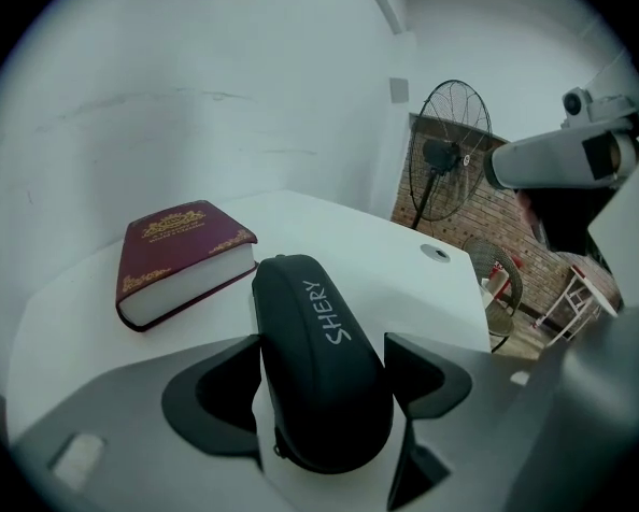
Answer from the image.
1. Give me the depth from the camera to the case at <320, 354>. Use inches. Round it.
4 in
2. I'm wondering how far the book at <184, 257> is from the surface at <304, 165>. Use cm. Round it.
61 cm
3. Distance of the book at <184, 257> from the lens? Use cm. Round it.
13 cm
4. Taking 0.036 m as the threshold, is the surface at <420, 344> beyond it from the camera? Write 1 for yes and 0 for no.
1
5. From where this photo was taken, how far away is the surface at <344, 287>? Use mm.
187 mm
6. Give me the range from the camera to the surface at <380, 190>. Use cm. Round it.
149 cm
